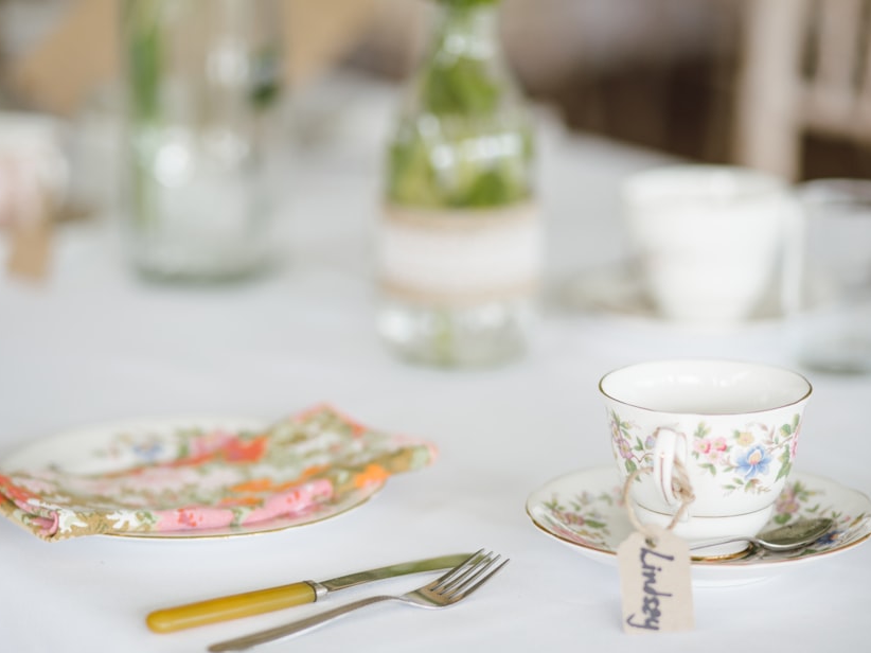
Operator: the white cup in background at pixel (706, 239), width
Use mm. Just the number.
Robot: 90
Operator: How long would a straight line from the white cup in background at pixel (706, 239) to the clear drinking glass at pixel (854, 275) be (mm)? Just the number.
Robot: 79
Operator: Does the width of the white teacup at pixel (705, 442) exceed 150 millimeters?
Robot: no
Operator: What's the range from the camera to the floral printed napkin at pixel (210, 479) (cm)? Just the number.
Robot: 83.0
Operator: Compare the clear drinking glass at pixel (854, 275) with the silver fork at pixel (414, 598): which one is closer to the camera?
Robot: silver fork
